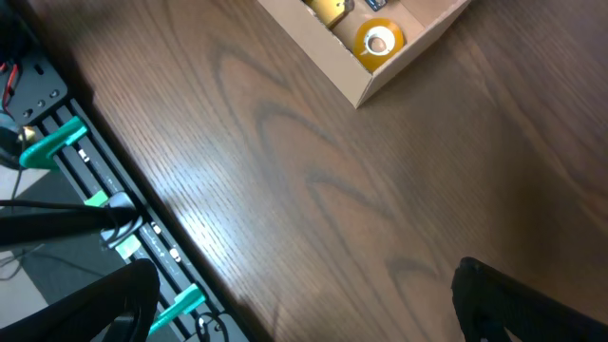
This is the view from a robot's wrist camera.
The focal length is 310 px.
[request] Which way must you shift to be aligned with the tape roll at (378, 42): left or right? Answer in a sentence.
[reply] From the hand's current position, the tape roll at (378, 42) is to the right.
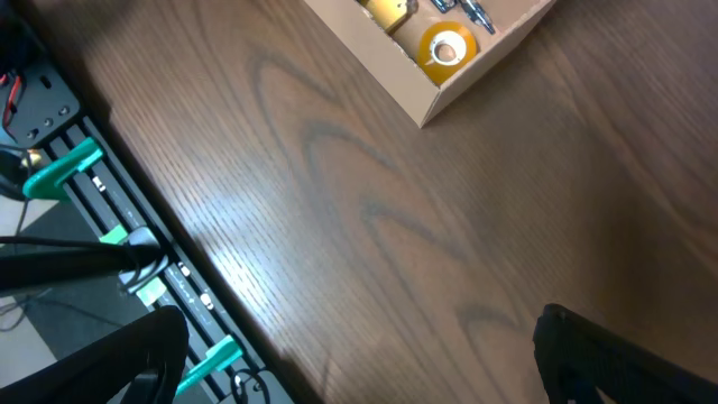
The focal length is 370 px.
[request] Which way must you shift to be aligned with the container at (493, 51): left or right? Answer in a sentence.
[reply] From the hand's current position, the container at (493, 51) is to the right.
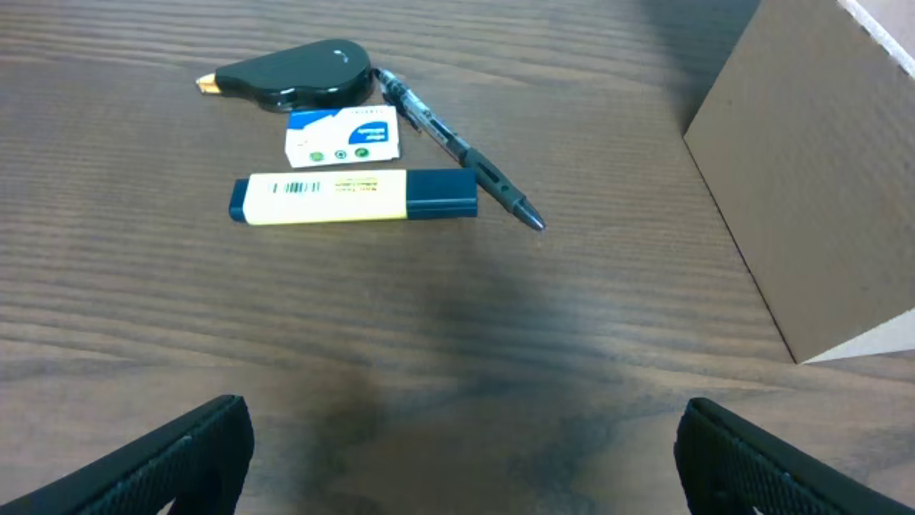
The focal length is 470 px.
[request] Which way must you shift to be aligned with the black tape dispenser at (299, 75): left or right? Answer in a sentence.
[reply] From the hand's current position, the black tape dispenser at (299, 75) is to the left.
